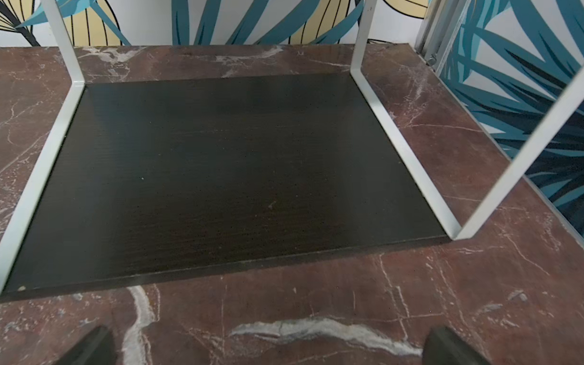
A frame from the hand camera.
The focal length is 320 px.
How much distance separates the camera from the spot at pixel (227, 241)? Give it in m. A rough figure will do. ~0.22 m
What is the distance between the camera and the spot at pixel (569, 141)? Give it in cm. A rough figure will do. ~33 cm
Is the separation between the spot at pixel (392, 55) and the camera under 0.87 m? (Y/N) Y
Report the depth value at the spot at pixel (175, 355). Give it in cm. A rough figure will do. ~18 cm
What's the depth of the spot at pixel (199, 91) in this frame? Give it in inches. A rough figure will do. ~13 in
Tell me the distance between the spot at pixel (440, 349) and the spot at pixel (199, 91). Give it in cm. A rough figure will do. ~30 cm
